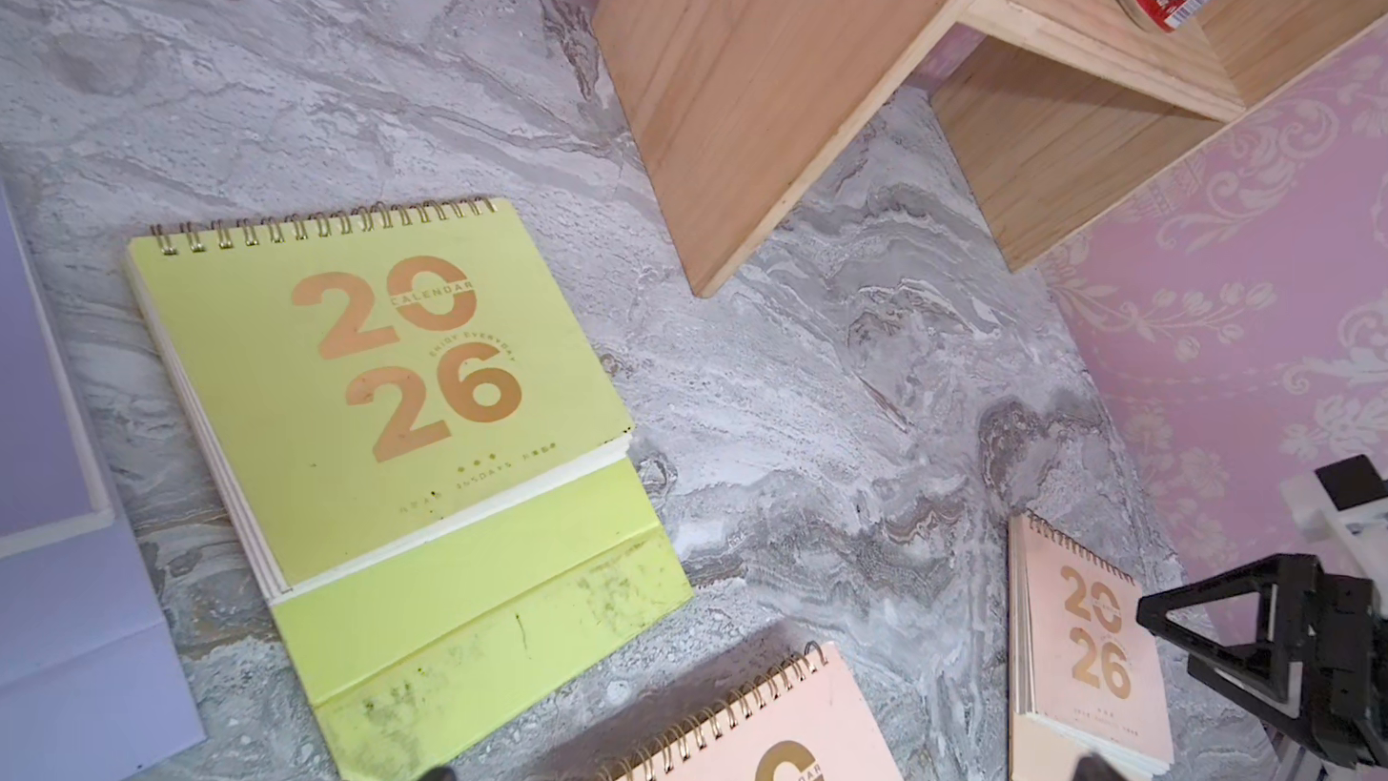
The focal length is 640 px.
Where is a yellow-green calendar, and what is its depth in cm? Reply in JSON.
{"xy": [410, 420], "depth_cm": 26.7}
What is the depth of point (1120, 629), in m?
0.494
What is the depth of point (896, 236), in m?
0.551
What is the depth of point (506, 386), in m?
0.295
